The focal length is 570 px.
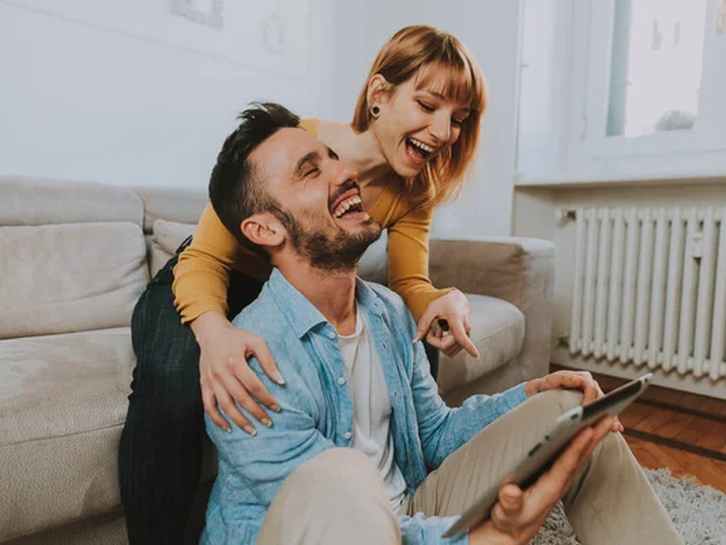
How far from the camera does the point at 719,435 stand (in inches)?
74.8

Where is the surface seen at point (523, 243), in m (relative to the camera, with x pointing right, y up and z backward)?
(0.53, 0.10, -1.87)

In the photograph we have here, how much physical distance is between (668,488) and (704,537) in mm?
243

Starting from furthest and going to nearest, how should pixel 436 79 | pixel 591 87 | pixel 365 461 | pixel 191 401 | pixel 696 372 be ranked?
pixel 591 87 > pixel 696 372 > pixel 436 79 > pixel 191 401 > pixel 365 461

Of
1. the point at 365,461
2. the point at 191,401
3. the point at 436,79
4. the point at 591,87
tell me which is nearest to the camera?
the point at 365,461

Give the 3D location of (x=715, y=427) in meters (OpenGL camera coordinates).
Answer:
(1.25, -0.55, -1.98)

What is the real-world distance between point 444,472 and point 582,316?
190 cm

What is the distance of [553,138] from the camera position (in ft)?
8.97

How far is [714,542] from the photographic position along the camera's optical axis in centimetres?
118

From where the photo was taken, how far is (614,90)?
2.62 m

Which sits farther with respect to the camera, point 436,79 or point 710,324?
point 710,324

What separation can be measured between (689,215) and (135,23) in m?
2.08

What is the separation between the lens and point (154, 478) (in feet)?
2.77

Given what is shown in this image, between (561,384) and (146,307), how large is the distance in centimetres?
69

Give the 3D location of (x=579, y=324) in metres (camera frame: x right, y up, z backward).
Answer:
(0.97, -0.24, -2.52)

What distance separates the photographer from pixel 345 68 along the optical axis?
2548mm

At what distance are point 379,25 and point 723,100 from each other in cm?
153

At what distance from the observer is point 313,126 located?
45.5 inches

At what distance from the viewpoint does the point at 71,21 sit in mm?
1656

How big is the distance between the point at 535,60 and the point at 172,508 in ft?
7.92

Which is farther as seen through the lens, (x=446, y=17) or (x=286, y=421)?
(x=446, y=17)

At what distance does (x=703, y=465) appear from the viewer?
1637 mm

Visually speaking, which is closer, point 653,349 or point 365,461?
point 365,461
